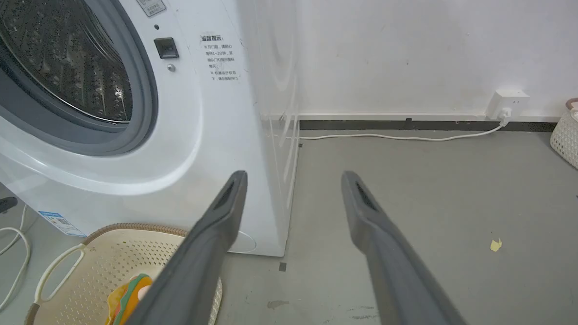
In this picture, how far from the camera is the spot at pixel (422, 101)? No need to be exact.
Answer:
32 in.
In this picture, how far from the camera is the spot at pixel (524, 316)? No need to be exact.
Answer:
17 in.
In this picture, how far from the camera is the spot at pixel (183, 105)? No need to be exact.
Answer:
12 in.
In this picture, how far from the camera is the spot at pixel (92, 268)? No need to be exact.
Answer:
19 in.
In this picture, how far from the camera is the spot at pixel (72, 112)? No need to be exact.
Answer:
18 in.
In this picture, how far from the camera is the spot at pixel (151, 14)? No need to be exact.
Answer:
10 in.
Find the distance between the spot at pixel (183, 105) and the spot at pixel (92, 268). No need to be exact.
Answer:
17 in.
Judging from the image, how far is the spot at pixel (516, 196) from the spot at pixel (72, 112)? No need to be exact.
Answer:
43 in.
